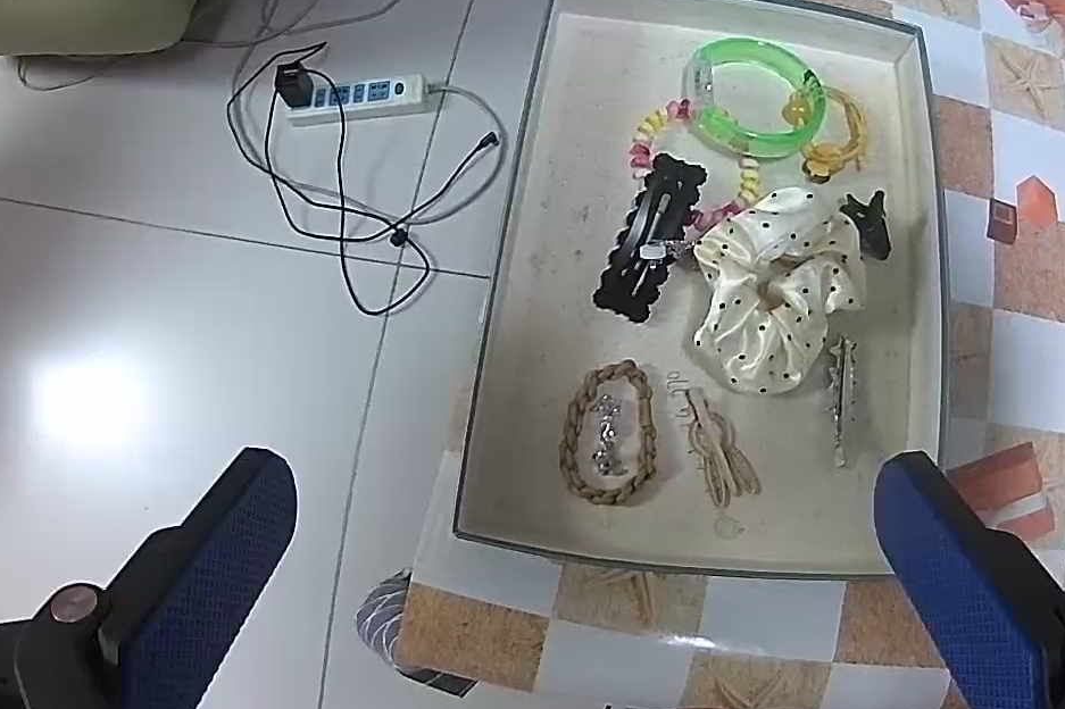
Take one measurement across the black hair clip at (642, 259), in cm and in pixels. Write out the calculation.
Real size ≈ 7.9 cm
Edges: (620, 313), (683, 162)
Size in pixels = √((683 − 620)² + (313 − 162)²) = 164 px
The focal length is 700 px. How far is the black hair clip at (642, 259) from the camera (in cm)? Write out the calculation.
Depth = focal length × real size ÷ size in pixels = 700 × 7.9 ÷ 164 = 33.7 cm
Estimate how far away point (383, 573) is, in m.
0.82
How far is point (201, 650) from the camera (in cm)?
7.2
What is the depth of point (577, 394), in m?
0.32
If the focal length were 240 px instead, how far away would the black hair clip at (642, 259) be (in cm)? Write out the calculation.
Depth = focal length × real size ÷ size in pixels = 240 × 7.9 ÷ 164 = 11.6 cm
